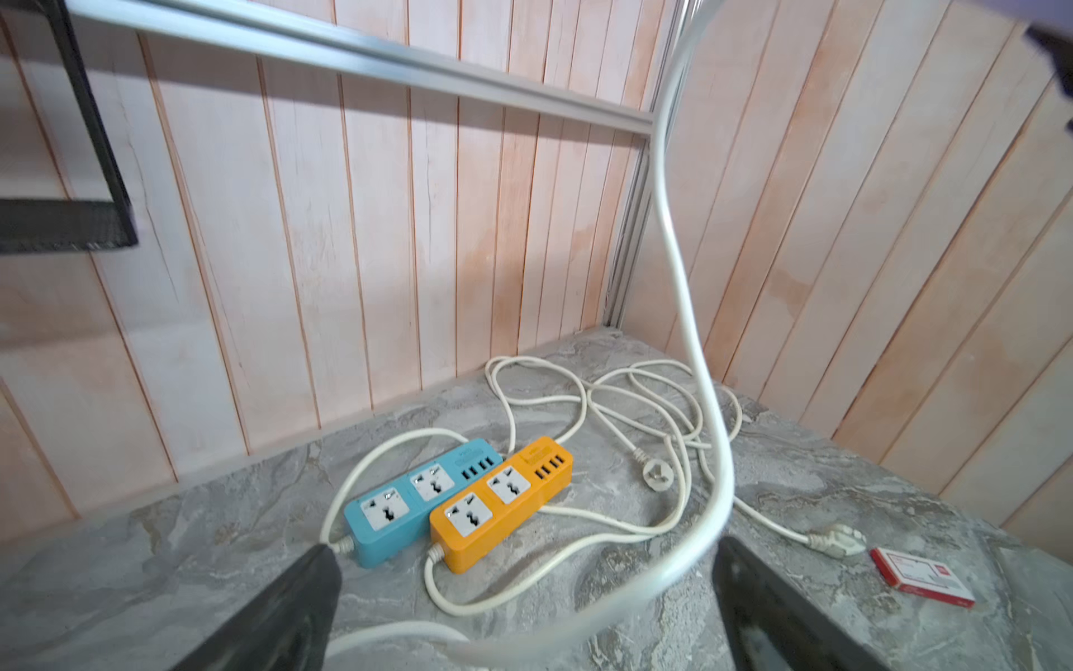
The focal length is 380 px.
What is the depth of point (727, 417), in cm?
58.7
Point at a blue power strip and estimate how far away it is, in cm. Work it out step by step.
Location: (385, 515)
Edge pixels: (354, 537), (502, 459)
Apparent size = sqrt((502 - 354)^2 + (537 - 459)^2) = 167 px
Actual size: about 15.3 cm
Depth = focal length * actual size / apparent size = 380 * 15.3 / 167 = 34.8 cm
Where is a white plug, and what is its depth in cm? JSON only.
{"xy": [840, 541], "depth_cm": 39.4}
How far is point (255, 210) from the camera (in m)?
0.363
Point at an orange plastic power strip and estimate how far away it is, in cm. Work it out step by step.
Location: (478, 515)
Edge pixels: (441, 547), (563, 448)
Apparent size = sqrt((563 - 441)^2 + (547 - 448)^2) = 157 px
Actual size: about 15.7 cm
Depth = focal length * actual size / apparent size = 380 * 15.7 / 157 = 38.0 cm
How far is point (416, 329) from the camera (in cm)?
54.0
